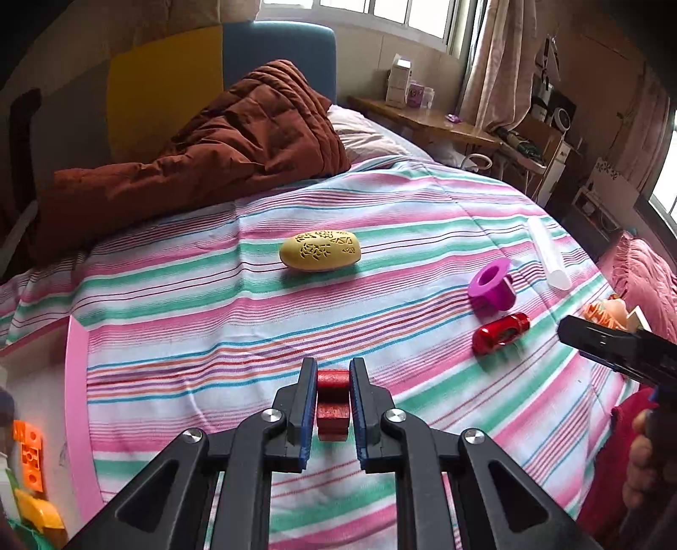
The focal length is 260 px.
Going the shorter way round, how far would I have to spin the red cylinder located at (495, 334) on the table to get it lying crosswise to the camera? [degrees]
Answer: around 15 degrees
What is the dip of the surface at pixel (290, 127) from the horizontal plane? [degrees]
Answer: around 30 degrees
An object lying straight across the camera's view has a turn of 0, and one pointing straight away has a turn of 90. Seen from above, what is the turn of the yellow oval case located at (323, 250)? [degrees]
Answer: around 13 degrees
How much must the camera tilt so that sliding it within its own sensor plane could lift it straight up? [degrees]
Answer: around 46 degrees
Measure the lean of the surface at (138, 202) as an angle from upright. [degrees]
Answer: around 3 degrees
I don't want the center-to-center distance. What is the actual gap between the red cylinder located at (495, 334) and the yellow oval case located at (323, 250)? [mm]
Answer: around 123 mm
